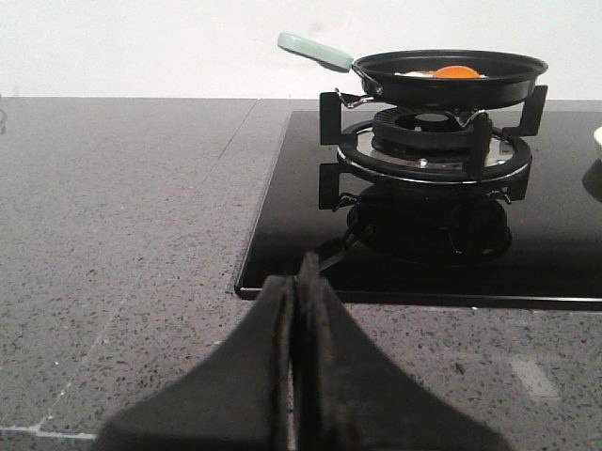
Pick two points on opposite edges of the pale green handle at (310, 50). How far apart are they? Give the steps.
True size ≈ 6.2 cm
Endpoints: (277, 39), (351, 65)
Apparent size = √((351 - 277)² + (65 - 39)²) = 78 px
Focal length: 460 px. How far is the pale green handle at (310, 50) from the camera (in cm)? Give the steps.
Depth = focal length · true size / apparent size = 460 · 6.2 / 78 = 36.6 cm
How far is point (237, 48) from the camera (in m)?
0.680
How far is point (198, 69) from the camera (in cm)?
69.7
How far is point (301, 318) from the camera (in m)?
0.110
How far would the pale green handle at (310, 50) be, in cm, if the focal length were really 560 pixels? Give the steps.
Depth = focal length · true size / apparent size = 560 · 6.2 / 78 = 44.5 cm
